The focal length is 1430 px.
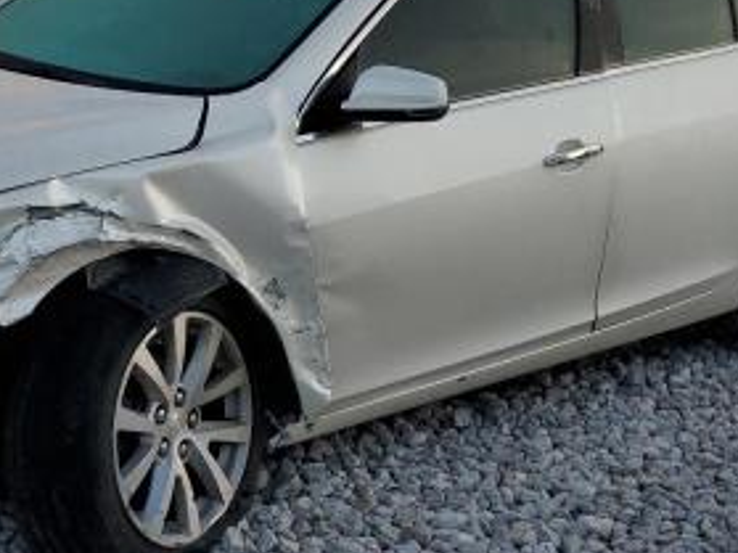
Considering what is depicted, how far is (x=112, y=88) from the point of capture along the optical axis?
3.51 metres

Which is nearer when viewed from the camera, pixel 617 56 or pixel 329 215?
pixel 329 215

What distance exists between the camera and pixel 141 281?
3121 millimetres

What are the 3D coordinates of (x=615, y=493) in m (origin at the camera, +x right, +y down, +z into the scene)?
(0.66, 0.59, 4.03)

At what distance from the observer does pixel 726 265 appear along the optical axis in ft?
15.7

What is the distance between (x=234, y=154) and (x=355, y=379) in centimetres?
69

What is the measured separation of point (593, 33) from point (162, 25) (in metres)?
1.29

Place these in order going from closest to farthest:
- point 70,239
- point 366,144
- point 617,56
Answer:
point 70,239 → point 366,144 → point 617,56

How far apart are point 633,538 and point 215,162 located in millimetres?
1468

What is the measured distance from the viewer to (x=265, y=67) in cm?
352

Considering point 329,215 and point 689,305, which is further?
point 689,305

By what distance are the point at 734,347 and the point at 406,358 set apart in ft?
6.31

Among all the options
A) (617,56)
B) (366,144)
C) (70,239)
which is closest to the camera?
(70,239)

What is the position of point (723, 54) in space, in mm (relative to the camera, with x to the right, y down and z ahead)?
(1127, -715, 4717)

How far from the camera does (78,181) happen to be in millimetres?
3065

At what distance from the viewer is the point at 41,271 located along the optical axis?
9.79 feet

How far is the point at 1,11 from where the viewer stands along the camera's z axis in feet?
14.3

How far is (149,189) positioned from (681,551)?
64.3 inches

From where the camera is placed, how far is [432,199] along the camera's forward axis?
368 cm

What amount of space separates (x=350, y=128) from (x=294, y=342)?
55cm

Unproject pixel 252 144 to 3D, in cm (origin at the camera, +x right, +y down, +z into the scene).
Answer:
(-27, -31, 335)

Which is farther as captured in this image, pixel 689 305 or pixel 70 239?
pixel 689 305

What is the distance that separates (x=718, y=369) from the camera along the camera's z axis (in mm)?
5075
